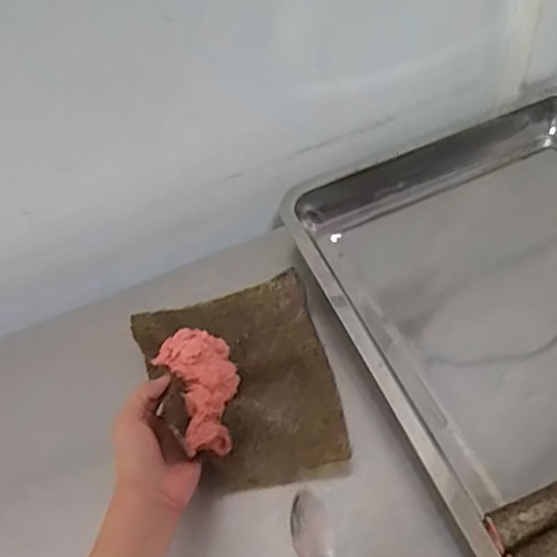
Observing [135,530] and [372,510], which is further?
[372,510]

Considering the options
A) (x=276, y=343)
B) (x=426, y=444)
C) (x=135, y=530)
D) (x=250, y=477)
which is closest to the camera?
(x=135, y=530)

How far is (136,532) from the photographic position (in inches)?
17.34

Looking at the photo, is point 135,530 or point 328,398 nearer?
point 135,530

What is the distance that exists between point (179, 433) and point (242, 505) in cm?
9.7

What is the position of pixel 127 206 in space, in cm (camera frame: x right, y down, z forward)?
(-16.0, -7.7, 66.4)

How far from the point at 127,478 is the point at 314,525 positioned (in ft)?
0.462

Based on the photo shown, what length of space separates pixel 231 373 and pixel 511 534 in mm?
263

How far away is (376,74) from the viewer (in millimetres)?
660

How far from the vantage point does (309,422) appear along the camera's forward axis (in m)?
0.559

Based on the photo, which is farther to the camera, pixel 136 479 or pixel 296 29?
pixel 296 29

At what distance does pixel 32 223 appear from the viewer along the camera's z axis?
632 millimetres

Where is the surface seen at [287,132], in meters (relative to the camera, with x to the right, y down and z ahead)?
(0.010, -0.161, 0.675)

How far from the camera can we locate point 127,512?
0.450 m

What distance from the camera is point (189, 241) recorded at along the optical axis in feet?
2.346

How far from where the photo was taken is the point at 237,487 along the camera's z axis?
0.542m

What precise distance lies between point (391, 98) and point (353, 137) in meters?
0.061

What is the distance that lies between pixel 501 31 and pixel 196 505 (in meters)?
0.581

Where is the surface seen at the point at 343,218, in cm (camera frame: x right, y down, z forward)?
(7.2, -6.7, 67.6)

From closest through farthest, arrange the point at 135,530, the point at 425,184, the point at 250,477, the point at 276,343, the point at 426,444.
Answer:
the point at 135,530, the point at 426,444, the point at 250,477, the point at 276,343, the point at 425,184

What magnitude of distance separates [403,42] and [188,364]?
39.9cm

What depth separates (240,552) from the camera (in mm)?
530

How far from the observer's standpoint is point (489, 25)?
0.662 m
